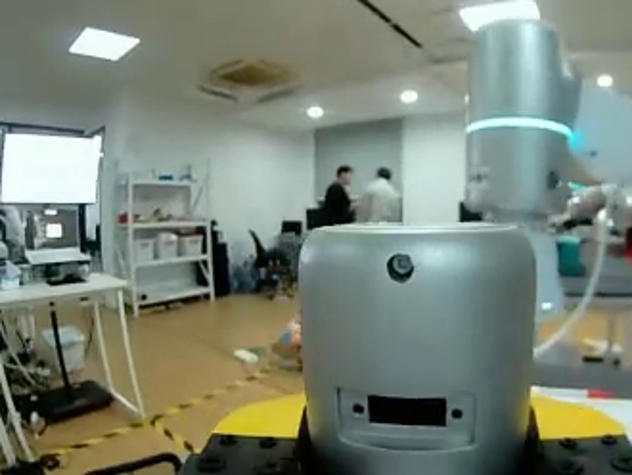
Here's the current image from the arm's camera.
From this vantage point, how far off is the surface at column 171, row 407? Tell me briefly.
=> Close to 2.10 meters.
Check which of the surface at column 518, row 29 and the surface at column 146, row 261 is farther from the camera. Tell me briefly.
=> The surface at column 146, row 261.
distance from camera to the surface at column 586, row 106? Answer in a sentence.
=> The camera is 0.31 meters from the surface at column 586, row 106.
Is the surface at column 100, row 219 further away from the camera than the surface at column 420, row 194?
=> Nope.
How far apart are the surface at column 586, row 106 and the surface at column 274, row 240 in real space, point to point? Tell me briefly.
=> Best guess: 5.77 meters.
